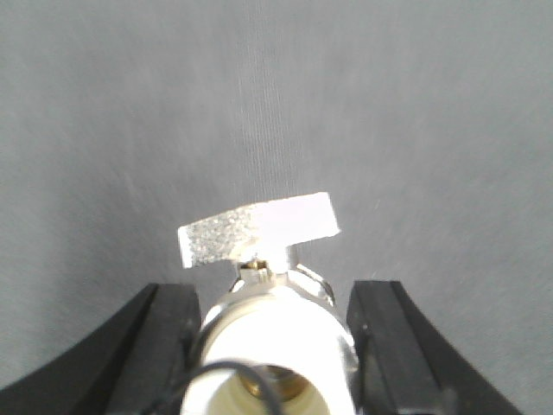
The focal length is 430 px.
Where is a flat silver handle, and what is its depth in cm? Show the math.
Location: (257, 228)
Endpoints: (180, 247), (335, 216)
Apparent size = sqrt((335 - 180)^2 + (247 - 216)^2) = 158 px
Physical size ≈ 4.2 cm
Distance = focal length * physical size / apparent size = 430 * 4.2 / 158 = 11.4 cm
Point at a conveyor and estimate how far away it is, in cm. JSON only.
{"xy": [258, 104], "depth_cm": 34.2}
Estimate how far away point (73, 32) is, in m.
0.368
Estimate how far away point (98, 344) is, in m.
0.084
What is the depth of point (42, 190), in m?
0.321
